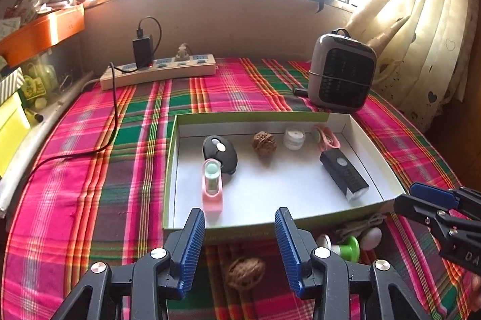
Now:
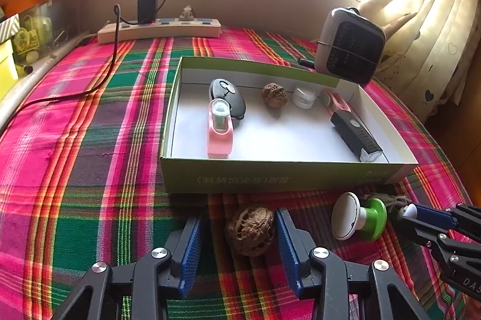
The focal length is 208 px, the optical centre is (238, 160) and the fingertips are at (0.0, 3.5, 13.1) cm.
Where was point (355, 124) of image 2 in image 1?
[342, 163]
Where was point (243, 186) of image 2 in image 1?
[233, 240]
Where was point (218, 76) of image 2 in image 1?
[211, 132]
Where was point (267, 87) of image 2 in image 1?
[256, 137]
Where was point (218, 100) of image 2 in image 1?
[210, 160]
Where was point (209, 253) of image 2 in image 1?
[207, 292]
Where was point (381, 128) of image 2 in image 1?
[371, 158]
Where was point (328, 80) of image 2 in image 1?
[318, 116]
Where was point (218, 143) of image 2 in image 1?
[211, 204]
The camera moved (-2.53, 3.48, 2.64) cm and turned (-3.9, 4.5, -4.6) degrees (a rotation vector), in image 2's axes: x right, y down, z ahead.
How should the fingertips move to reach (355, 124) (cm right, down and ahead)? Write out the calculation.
In image 1: (342, 163)
Lens distortion: too large to triangulate
Estimated depth ≈ 19.4 cm
Right of the camera ≈ 12.4 cm
Down from the camera ≈ -3.8 cm
From the fingertips = (right, down, depth) − fingertips = (12.4, -3.8, 19.4) − (0.0, 3.5, 13.1) = (12.4, -7.3, 6.3) cm
Would closing now pinch that exact spot? no
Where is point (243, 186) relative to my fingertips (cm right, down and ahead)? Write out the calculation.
In image 1: (233, 240)
Lens distortion: too large to triangulate
Estimated depth ≈ 13.4 cm
Right of the camera = (x − centre x) × depth / focal length = (243 − 238) × 13.4 / 208 = 0.3 cm
Down from the camera = (y − centre y) × depth / focal length = (186 − 160) × 13.4 / 208 = 1.7 cm
From the fingertips = (right, down, depth) − fingertips = (0.3, 1.7, 13.4) − (0.0, 3.5, 13.1) = (0.3, -1.8, 0.3) cm
Would closing now pinch that exact spot? maybe
